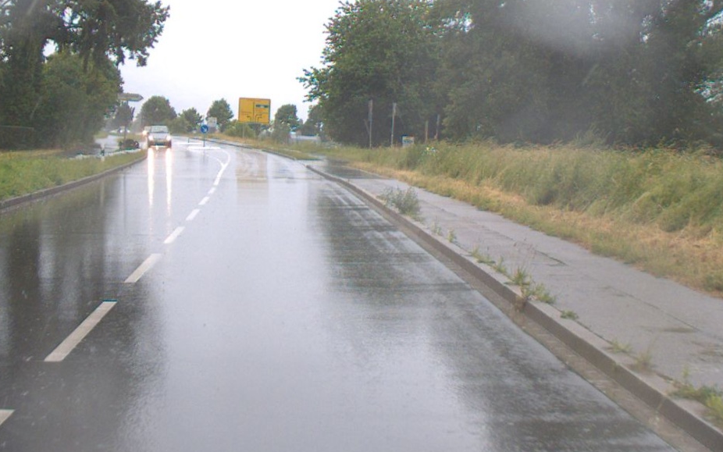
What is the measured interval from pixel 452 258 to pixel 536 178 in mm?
10849

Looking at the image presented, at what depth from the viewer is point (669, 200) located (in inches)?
716

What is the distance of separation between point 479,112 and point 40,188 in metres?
49.0

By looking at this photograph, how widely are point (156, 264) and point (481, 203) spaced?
11.1 metres

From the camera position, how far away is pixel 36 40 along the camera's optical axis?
5390 cm

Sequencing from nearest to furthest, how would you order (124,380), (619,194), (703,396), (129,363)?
(703,396), (124,380), (129,363), (619,194)

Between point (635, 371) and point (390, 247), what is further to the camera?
point (390, 247)

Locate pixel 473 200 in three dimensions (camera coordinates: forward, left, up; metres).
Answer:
(26.56, -2.35, 0.53)

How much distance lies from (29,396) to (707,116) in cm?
6987

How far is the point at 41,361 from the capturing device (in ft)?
27.7

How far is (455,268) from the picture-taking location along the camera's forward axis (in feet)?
48.9

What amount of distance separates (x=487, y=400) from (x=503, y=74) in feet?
201

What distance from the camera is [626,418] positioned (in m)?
7.07

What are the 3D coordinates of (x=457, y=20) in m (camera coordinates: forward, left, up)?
(74.46, -5.70, 11.62)

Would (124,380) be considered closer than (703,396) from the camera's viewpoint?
No

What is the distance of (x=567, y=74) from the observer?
69365 millimetres

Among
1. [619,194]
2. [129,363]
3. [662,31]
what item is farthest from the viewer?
[662,31]

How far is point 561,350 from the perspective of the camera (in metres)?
9.76

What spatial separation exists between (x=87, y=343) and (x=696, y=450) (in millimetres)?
4541

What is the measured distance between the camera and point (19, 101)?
189 ft

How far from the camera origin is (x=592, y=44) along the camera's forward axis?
68.4m

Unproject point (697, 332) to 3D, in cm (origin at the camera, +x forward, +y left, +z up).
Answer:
(963, -252, -76)

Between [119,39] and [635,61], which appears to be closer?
[119,39]
